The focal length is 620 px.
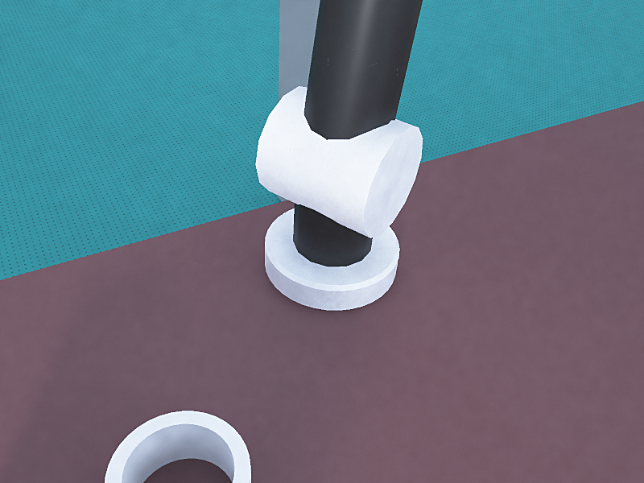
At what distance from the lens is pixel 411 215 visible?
740 millimetres

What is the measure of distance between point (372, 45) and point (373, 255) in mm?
222

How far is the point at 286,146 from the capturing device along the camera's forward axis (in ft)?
1.781

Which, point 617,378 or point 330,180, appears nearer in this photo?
point 330,180

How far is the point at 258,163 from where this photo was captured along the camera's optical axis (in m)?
0.564

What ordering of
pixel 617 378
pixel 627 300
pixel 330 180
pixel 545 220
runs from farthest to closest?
pixel 545 220, pixel 627 300, pixel 617 378, pixel 330 180

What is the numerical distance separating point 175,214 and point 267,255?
162.4 cm

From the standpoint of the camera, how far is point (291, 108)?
0.550m

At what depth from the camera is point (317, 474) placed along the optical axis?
48.2 cm

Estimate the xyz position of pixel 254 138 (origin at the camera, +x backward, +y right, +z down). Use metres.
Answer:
(-2.593, -0.282, -0.434)

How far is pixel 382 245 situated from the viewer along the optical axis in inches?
25.19

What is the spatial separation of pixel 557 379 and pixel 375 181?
25.1 cm

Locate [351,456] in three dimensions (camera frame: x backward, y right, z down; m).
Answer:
(-0.495, 0.023, 0.172)

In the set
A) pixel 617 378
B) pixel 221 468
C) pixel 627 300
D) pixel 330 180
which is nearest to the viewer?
pixel 221 468

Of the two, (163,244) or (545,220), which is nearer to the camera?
(163,244)

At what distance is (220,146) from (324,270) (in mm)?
2008

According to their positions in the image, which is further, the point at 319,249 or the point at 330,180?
the point at 319,249

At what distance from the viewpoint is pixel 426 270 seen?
668mm

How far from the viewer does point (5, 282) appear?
2.020ft

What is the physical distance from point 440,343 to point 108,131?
89.67 inches

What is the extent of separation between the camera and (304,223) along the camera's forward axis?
59.3 cm

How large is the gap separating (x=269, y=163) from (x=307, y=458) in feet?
0.832

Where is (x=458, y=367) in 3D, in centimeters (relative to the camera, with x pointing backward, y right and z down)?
(-57.0, 12.6, 11.6)
